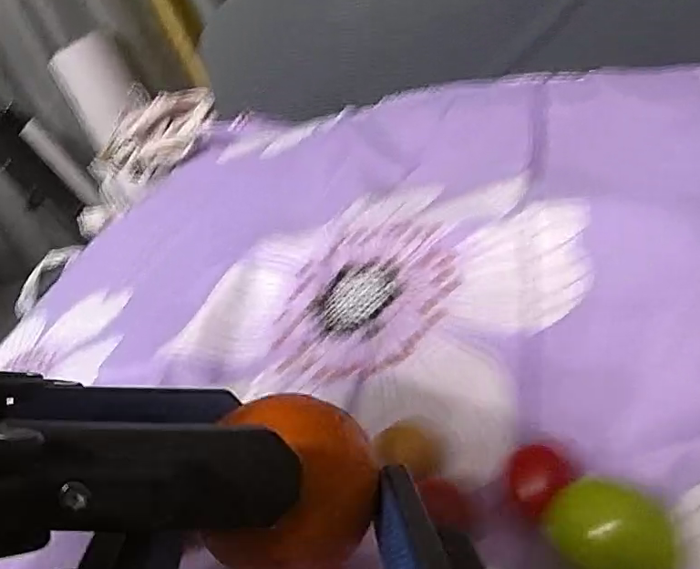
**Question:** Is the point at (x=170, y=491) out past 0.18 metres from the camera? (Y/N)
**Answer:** N

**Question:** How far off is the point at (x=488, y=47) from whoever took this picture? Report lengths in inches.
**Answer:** about 23.4 inches

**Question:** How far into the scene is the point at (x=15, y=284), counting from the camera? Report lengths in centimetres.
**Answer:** about 199.6 centimetres

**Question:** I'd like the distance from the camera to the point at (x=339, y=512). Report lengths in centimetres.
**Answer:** about 10.2 centimetres

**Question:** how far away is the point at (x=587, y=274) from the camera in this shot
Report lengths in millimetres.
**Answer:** about 242 millimetres

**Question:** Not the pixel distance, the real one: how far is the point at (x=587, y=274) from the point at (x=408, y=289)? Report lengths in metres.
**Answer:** about 0.093 metres

